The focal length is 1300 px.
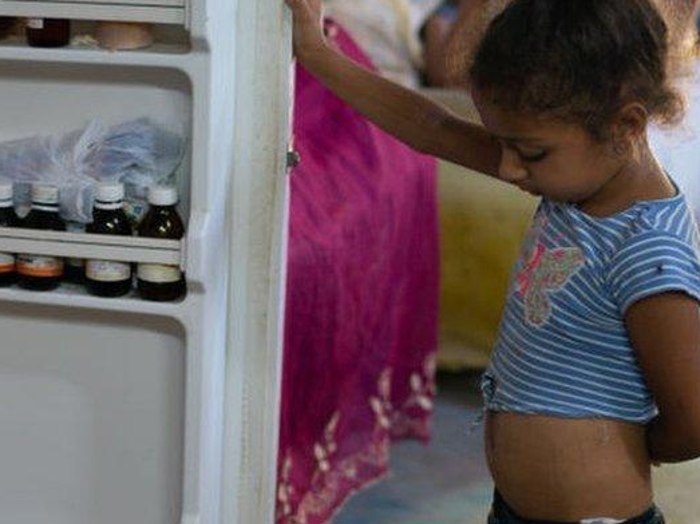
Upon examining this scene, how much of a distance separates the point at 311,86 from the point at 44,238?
116cm

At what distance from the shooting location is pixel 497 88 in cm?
132

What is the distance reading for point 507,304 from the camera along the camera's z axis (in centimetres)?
149

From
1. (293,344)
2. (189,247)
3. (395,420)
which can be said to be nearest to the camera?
(189,247)

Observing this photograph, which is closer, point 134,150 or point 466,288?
point 134,150

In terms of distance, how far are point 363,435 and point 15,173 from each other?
116 cm

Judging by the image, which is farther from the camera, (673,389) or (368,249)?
(368,249)

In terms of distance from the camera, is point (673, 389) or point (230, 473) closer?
point (673, 389)

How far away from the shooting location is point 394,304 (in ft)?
8.97

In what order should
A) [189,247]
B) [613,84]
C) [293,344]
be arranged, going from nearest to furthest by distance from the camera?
[613,84]
[189,247]
[293,344]

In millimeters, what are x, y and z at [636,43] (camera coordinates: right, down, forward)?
(277, -212, 1277)

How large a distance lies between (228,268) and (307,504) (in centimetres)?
83

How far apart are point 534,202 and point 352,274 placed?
694 mm

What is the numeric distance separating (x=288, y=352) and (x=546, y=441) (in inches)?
36.2

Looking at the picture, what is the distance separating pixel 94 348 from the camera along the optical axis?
1770mm

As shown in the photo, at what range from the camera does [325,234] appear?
2.39 metres

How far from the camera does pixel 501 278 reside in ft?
9.96

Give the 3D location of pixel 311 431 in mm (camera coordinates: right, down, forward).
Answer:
(-72, 312, 2390)

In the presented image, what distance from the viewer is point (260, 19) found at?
1.66 meters

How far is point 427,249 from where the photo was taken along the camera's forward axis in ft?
9.60

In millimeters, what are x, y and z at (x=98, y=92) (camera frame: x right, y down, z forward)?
(-331, -223, 1697)

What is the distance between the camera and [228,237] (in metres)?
1.70

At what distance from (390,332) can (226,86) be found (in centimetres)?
116
